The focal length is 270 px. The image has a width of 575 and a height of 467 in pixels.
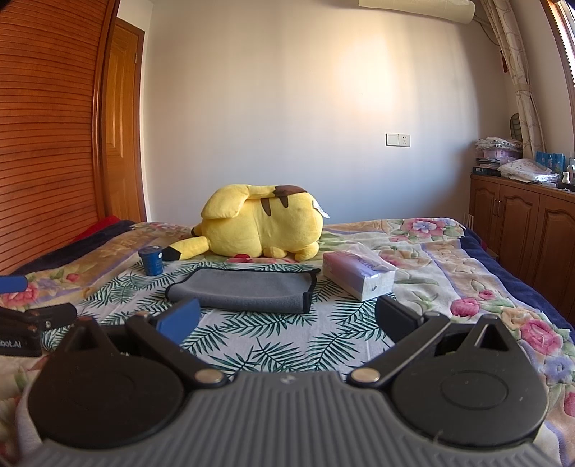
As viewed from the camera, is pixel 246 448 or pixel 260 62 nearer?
pixel 246 448

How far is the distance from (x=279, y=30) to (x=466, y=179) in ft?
5.531

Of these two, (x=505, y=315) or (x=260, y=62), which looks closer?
(x=505, y=315)

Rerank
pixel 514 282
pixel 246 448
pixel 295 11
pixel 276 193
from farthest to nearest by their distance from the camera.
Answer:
pixel 295 11
pixel 276 193
pixel 514 282
pixel 246 448

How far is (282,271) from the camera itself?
0.626 meters

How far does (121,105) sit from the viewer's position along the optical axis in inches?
59.49

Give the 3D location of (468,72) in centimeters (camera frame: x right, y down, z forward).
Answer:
(129.3, -118.4, 131.6)

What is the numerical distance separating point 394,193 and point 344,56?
3.277ft

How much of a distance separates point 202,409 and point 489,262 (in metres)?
0.890

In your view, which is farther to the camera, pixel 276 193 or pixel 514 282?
pixel 276 193

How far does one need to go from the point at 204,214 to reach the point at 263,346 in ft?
1.631

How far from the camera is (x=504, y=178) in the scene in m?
1.139

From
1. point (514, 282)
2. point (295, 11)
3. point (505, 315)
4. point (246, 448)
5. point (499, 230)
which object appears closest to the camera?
point (246, 448)

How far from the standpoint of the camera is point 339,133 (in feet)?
5.335

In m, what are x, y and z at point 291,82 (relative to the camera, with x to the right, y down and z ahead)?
(0.016, -1.023, 1.566)

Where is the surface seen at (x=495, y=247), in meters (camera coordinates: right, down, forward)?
(1.245, 0.071, 1.253)

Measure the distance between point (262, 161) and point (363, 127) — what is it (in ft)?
2.349

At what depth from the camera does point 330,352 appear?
14.09 inches

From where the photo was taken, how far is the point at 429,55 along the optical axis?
1347mm

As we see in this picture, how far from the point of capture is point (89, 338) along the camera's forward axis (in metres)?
0.066

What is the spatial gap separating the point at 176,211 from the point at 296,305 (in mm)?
1762

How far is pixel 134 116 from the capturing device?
1665mm

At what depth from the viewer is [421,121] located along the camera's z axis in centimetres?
150.9
